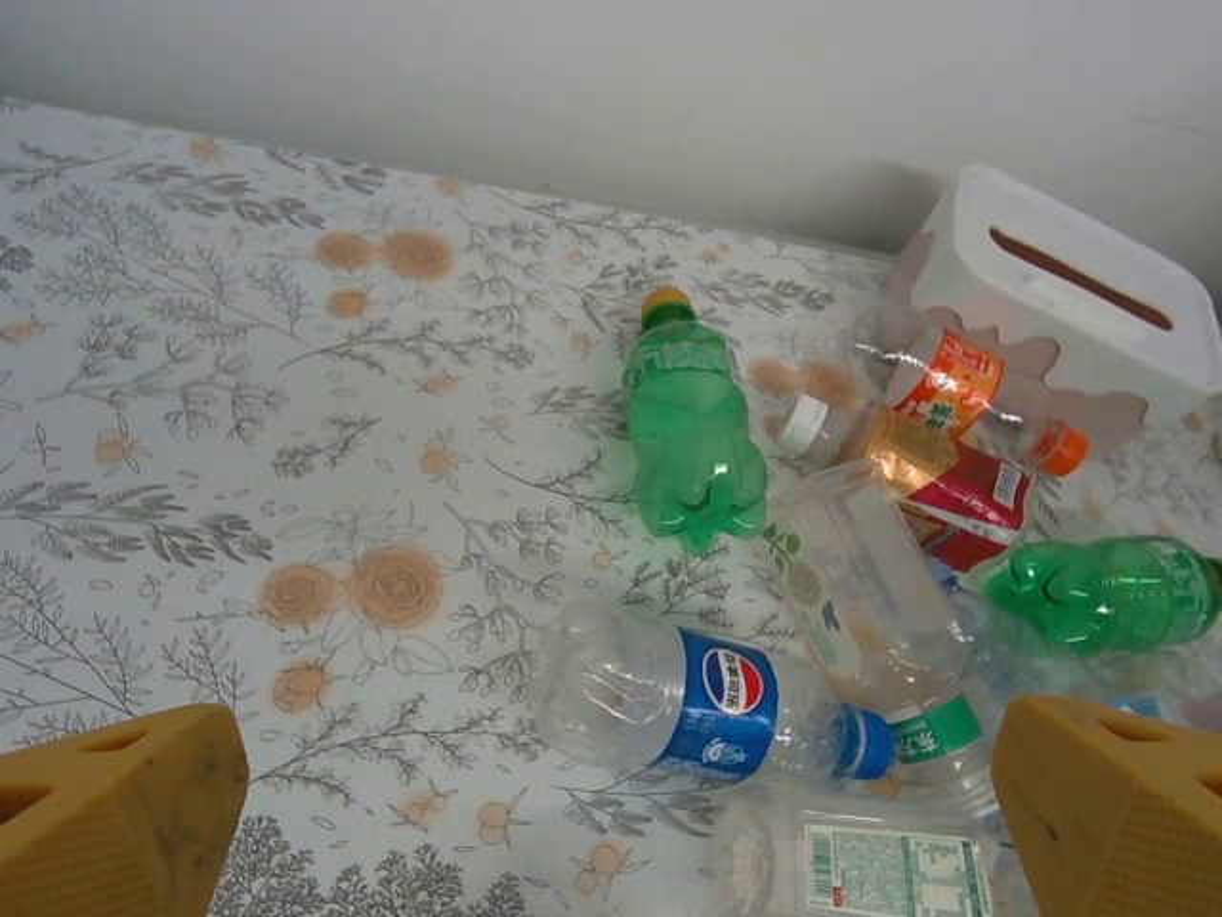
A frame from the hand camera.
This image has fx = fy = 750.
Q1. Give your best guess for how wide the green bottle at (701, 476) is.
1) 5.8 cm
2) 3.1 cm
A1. 1

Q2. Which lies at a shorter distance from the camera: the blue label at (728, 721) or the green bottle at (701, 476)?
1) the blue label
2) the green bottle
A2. 1

